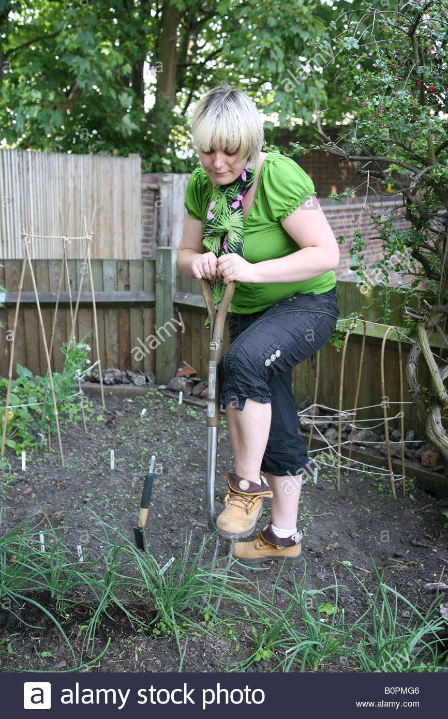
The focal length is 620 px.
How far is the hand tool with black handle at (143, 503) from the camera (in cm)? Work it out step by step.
Endpoints: (152, 456), (140, 550)
True span ≈ 32.9 cm
Span in pixels = √((152 - 140)² + (550 - 456)²) = 95 px
Distance from the camera = focal length · true span / span in pixels = 620 · 32.9 / 95 = 214.7 cm
